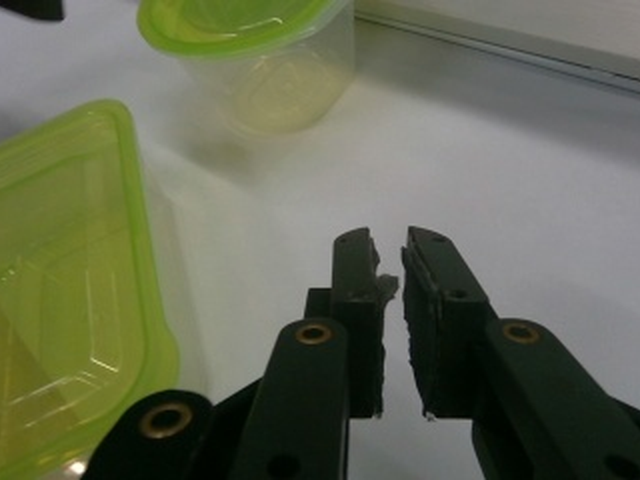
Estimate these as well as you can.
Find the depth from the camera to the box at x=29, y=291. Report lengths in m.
Approx. 0.219m
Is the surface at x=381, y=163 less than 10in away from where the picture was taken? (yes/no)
Yes
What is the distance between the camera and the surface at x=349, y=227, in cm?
Approx. 18.8cm
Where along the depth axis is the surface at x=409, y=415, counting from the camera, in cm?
Approx. 14.2cm
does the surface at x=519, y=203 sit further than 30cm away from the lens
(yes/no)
No
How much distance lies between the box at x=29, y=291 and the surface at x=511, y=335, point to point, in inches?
Approx. 8.9in
